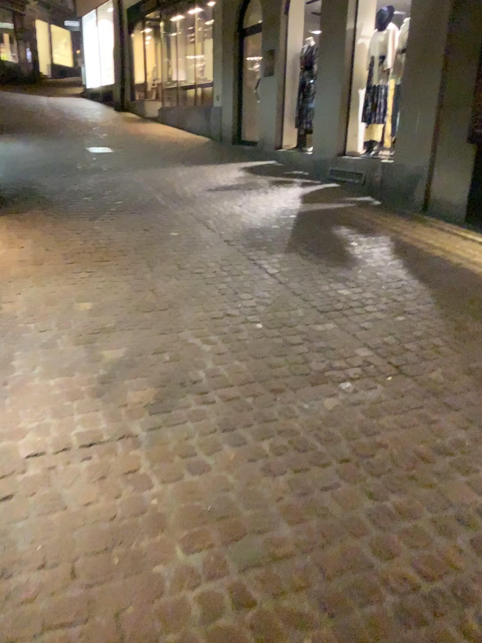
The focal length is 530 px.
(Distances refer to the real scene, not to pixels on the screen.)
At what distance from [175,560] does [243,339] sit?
150 cm

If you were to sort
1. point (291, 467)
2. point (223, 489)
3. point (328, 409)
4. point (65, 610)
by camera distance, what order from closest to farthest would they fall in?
point (65, 610)
point (223, 489)
point (291, 467)
point (328, 409)

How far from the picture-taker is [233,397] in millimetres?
2410

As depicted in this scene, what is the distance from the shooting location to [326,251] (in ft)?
14.8

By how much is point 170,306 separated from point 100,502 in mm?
1657

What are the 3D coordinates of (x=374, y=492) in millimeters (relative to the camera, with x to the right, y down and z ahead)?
(480, 637, 1905)

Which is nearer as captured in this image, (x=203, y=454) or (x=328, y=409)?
(x=203, y=454)

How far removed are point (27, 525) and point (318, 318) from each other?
2.07m

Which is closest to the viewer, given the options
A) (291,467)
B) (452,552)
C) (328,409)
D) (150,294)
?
(452,552)

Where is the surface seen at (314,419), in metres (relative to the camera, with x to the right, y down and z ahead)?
(0.32, 0.45, 2.29)

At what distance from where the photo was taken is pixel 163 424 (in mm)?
2189

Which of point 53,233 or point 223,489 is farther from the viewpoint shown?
point 53,233

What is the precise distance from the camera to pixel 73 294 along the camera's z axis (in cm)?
336

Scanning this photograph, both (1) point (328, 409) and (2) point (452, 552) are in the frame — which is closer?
(2) point (452, 552)

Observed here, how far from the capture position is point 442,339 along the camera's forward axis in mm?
3111

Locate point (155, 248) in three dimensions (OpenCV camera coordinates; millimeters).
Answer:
(-687, -536, 4332)

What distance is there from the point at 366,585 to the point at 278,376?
1.18m

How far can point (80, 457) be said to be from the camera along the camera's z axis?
6.46 feet

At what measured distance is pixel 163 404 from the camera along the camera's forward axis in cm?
232

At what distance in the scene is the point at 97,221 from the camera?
497 centimetres

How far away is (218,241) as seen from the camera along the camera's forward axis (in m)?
4.61

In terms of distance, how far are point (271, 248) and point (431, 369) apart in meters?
2.04

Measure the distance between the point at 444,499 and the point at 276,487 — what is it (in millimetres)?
599
